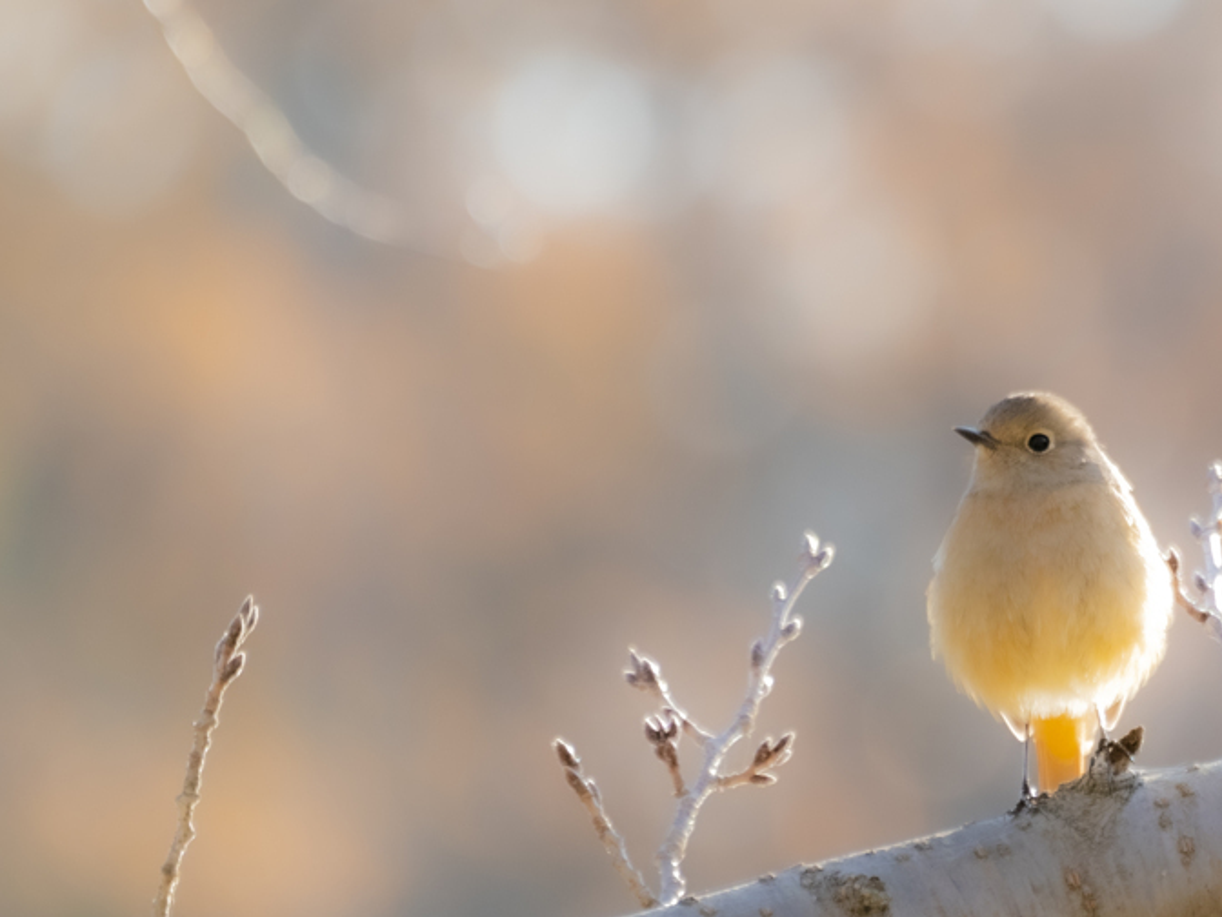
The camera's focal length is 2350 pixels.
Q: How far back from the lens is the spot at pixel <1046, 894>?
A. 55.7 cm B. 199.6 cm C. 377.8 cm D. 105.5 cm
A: A
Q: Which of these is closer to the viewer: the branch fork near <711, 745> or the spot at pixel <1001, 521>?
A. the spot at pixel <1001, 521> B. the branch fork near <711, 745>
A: B
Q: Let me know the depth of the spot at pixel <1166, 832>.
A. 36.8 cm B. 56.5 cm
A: B
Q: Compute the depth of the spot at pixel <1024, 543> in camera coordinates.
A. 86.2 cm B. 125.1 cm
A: A
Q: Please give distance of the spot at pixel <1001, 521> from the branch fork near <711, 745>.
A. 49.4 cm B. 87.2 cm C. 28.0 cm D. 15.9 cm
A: C
